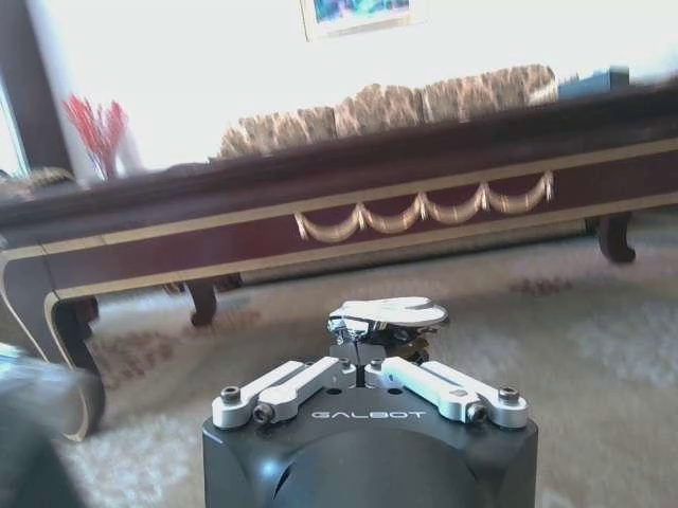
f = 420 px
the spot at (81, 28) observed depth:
272 cm
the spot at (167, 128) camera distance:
280 cm
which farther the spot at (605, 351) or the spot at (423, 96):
the spot at (423, 96)
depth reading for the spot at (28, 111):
256 cm
